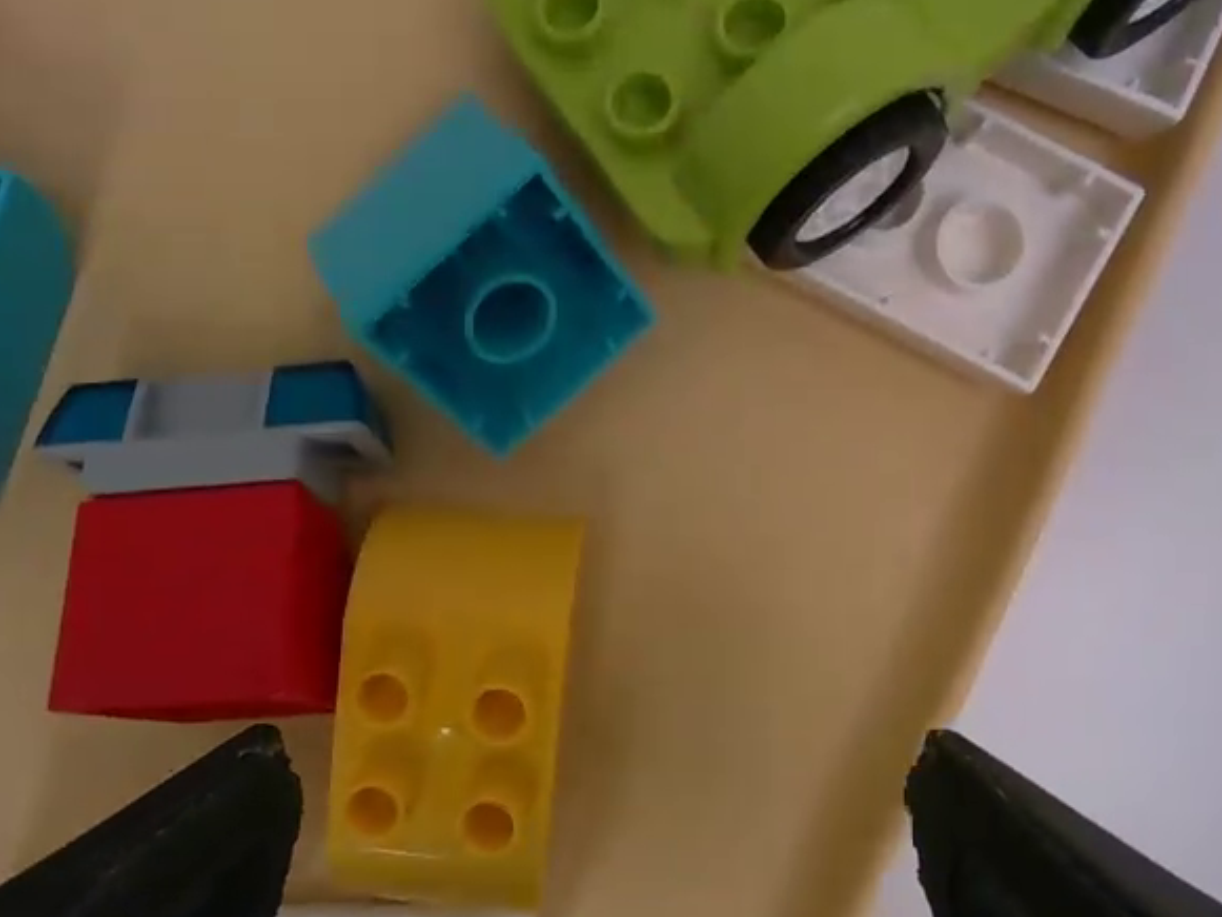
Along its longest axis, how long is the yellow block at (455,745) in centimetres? 5.7 cm
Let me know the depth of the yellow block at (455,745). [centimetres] 11.5 cm
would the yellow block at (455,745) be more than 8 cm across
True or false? false
